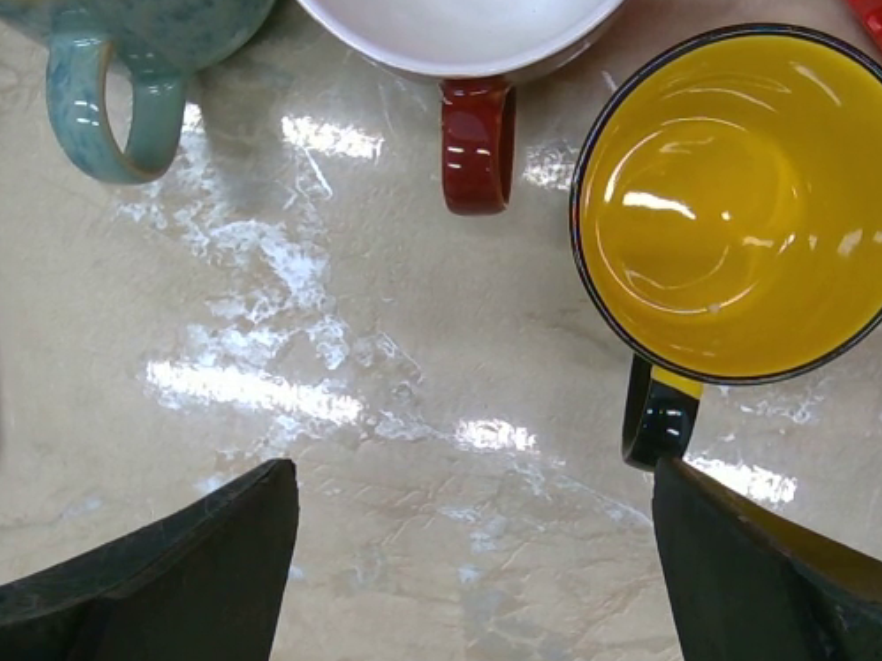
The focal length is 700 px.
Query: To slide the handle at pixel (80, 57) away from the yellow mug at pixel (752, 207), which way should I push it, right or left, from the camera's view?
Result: left
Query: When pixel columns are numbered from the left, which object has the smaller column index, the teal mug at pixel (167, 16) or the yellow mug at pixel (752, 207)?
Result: the teal mug
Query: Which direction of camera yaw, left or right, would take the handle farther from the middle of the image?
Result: right
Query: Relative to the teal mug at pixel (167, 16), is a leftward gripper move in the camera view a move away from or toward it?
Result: toward
